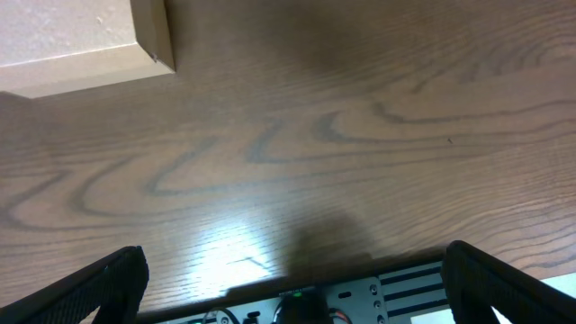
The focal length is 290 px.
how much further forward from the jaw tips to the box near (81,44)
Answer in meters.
Around 0.217 meters forward.

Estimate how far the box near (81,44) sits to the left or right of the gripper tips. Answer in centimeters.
From here, 19.2 centimeters to the left.

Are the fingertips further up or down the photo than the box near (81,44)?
In the photo, the fingertips appear further down.

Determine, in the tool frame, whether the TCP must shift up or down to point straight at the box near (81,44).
The gripper should go up.

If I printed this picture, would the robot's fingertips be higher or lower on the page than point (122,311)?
The robot's fingertips are higher in the picture.

